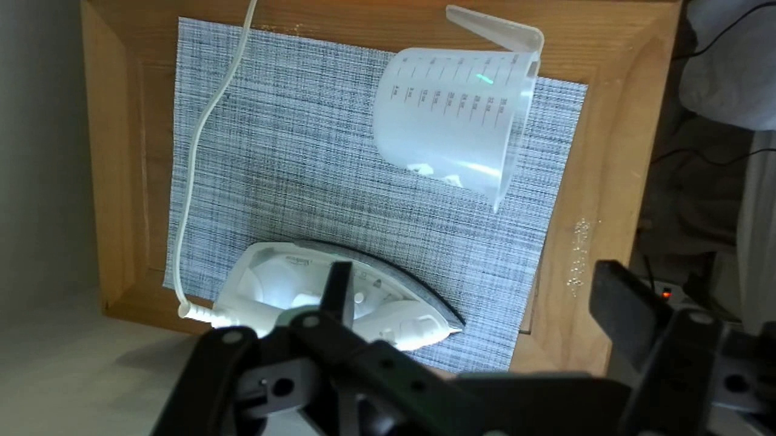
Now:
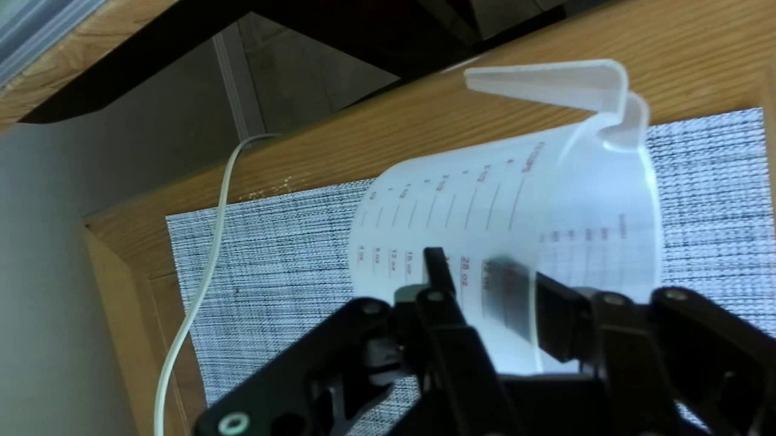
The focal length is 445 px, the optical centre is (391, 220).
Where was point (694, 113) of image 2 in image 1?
[558, 77]
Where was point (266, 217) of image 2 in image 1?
[271, 48]
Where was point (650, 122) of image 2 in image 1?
[537, 73]
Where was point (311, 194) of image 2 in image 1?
[314, 43]
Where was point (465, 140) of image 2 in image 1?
[434, 44]
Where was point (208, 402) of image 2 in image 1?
[175, 176]
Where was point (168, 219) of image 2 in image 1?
[181, 20]
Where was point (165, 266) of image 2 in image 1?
[164, 58]
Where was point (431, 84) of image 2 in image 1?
out of view
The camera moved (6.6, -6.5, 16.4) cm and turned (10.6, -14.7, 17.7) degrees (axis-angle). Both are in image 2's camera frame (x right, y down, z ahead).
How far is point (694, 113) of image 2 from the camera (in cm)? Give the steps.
Same point in image 1: (558, 77)
Lens distortion: small
Corrected for the turn = (558, 77) rotated by (-10.6, 14.7, -17.7) degrees = (644, 86)
Disparity in x = 644 − 694 = -50 px
Pixels from centre = 644 − 391 = 253 px
Depth = (focal length × move right − pixels from centre × move ahead) ÷ disparity = (445 × 6.6 − 253 × 16.4) ÷ (-50) = (2937 − 4149.2) ÷ (-50) = -1212.2 ÷ (-50) = 24.2 cm
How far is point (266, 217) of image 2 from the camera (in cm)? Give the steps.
Same point in image 1: (271, 48)
Lens distortion: small
Corrected for the turn = (271, 48) rotated by (-10.6, 14.7, -17.7) degrees = (359, 165)
Disparity in x = 359 − 266 = 93 px
Pixels from centre = 359 − 391 = -32 px
Depth = (focal length × move right − pixels from centre × move ahead) ÷ disparity = (445 × 6.6 − (-32) × 16.4) ÷ 93 = (2937 − (-524.8)) ÷ 93 = 3461.8 ÷ 93 = 37.2 cm
